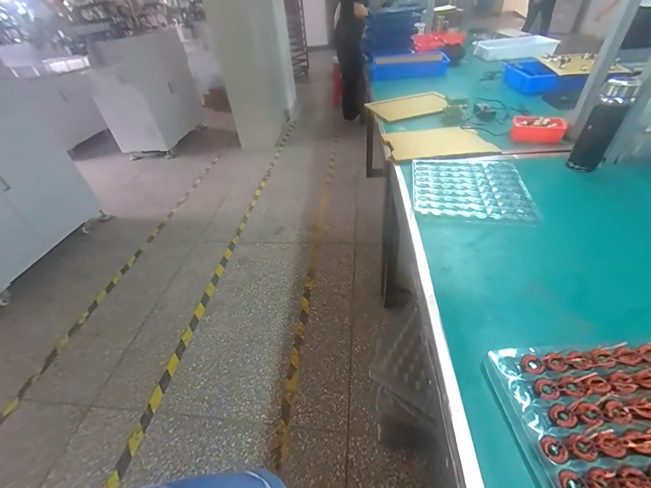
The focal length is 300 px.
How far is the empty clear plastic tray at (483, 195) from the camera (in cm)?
83.8
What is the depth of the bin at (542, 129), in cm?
99.1
